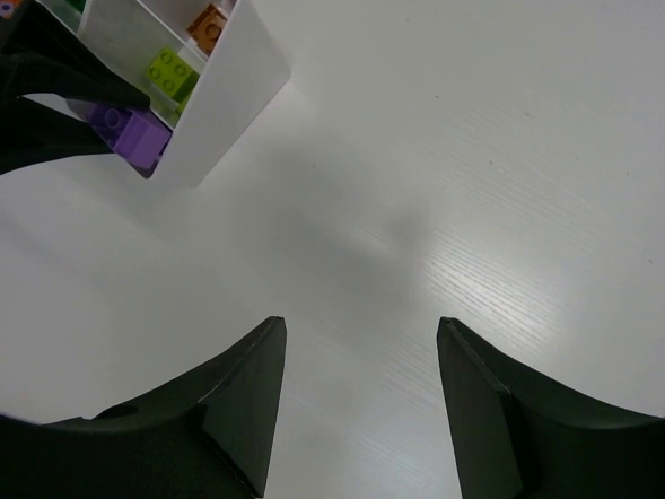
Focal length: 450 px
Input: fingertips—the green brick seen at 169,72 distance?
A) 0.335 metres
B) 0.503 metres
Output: A)
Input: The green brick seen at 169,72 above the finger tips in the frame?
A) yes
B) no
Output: A)
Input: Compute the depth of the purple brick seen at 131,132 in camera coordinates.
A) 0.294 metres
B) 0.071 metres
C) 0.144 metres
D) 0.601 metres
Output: A)
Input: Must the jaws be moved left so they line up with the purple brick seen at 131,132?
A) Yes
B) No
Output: A)
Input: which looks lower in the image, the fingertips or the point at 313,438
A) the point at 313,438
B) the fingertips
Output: A)
